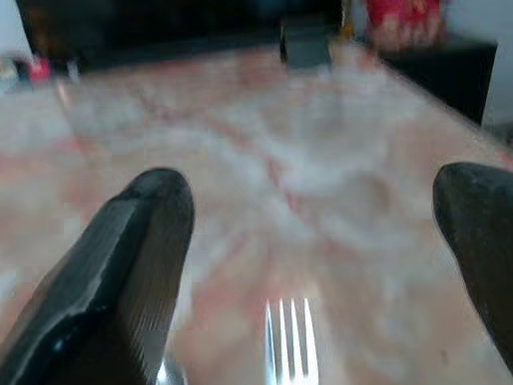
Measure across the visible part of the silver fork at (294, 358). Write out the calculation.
True size ≈ 2.4 cm
Edge pixels: (266, 360), (317, 357)
Size in pixels = sqrt((317 - 266)^2 + (360 - 357)^2) = 51 px
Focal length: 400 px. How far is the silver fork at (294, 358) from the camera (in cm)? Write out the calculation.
Distance from the camera = focal length * true size / size in pixels = 400 * 2.4 / 51 = 18.8 cm
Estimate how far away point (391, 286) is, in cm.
22.7
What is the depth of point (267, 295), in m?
0.231
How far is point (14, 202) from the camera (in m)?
0.394
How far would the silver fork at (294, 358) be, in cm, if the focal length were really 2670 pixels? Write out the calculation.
Distance from the camera = focal length * true size / size in pixels = 2670 * 2.4 / 51 = 125.6 cm
